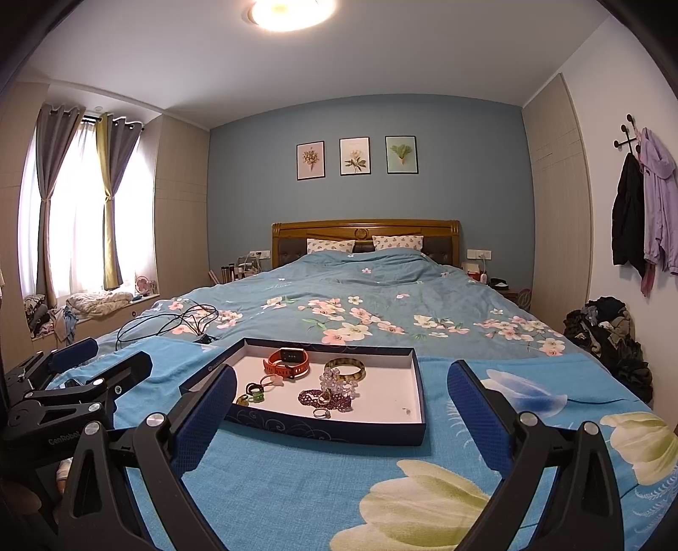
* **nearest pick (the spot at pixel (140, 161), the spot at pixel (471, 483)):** the spot at pixel (471, 483)
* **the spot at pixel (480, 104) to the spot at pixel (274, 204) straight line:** 2.43 meters
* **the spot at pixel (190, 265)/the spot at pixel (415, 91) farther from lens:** the spot at pixel (190, 265)
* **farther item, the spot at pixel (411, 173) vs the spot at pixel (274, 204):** the spot at pixel (274, 204)
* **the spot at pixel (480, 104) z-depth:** 1.83 meters
